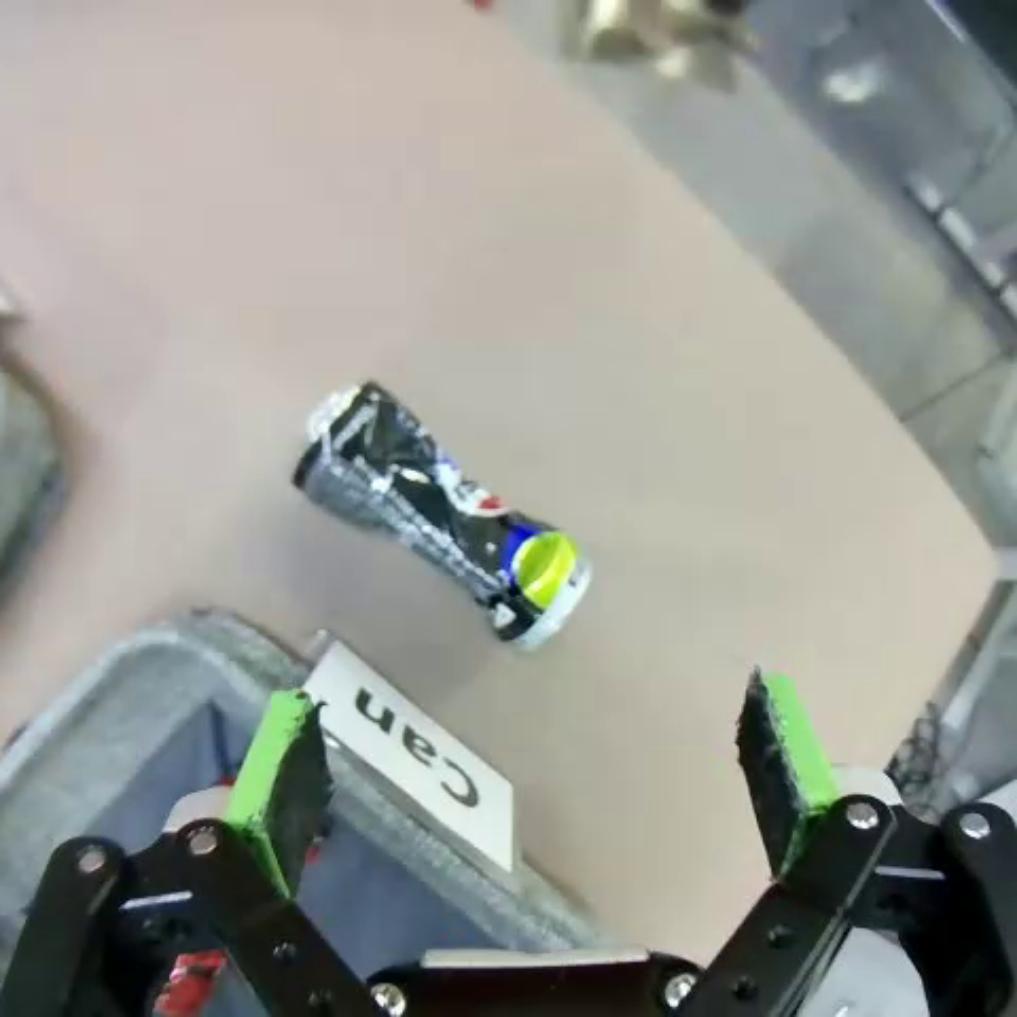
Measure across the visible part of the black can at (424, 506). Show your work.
Real span ~ 13.4 cm
Edge pixels: (313, 416), (566, 621)
Span in pixels = sqrt((566 - 313)**2 + (621 - 416)**2) = 326 px
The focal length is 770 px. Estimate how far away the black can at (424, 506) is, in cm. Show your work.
Depth = focal length * real span / span in pixels = 770 * 13.4 / 326 = 31.7 cm
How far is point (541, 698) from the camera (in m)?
0.368
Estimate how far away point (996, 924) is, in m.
0.072
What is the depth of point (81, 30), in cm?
32.7
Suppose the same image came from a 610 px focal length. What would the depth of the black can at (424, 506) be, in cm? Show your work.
Depth = focal length * real span / span in pixels = 610 * 13.4 / 326 = 25.1 cm
